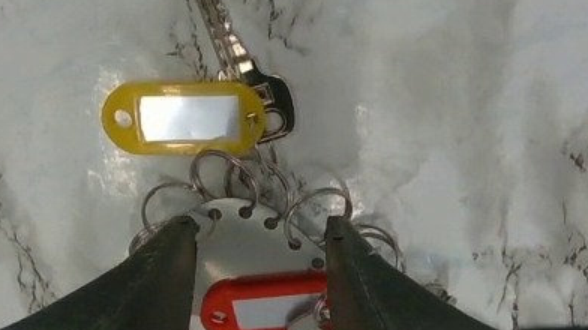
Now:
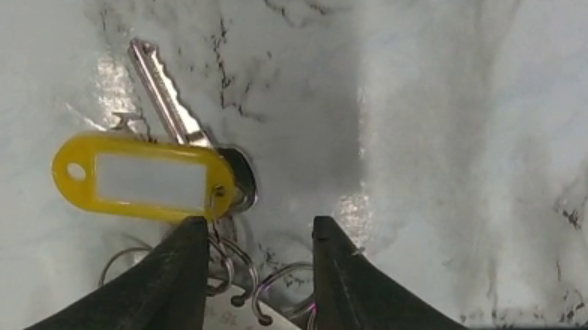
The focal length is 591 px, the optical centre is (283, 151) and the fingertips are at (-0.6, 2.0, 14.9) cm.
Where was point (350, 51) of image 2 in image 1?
out of view
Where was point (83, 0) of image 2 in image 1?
out of view
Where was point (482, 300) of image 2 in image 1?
[493, 238]
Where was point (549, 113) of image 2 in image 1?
[561, 59]
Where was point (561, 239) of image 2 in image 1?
[568, 181]
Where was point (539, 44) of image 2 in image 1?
out of view
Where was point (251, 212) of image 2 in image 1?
[288, 140]
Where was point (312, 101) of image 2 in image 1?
[350, 37]
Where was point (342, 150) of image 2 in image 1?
[375, 85]
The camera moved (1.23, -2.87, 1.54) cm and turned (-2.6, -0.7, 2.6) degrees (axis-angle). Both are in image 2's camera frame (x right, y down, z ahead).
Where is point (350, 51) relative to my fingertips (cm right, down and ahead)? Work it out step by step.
Same point in image 1: out of view, so can't triangulate
Depth by eye ≈ 14.8 cm
Right of the camera = (x - centre x) × depth / focal length = (350 - 283) × 14.8 / 591 = 1.7 cm
Down from the camera = (y - centre y) × depth / focal length = (51 - 151) × 14.8 / 591 = -2.5 cm
From the fingertips = (right, down, depth) - fingertips = (1.7, -2.5, 14.8) - (-0.6, 2.0, 14.9) = (2.3, -4.5, -0.1) cm
If I closed now, would that point be between the fingertips? no
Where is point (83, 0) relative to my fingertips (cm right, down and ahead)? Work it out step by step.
Same point in image 1: out of view, so can't triangulate
Depth by eye ≈ 14.3 cm
Right of the camera = (x - centre x) × depth / focal length = (83 - 283) × 14.3 / 591 = -4.8 cm
Down from the camera = (y - centre y) × depth / focal length = (0 - 151) × 14.3 / 591 = -3.7 cm
From the fingertips = (right, down, depth) - fingertips = (-4.8, -3.7, 14.3) - (-0.6, 2.0, 14.9) = (-4.2, -5.7, -0.6) cm
If I closed now, would that point be between the fingertips? no
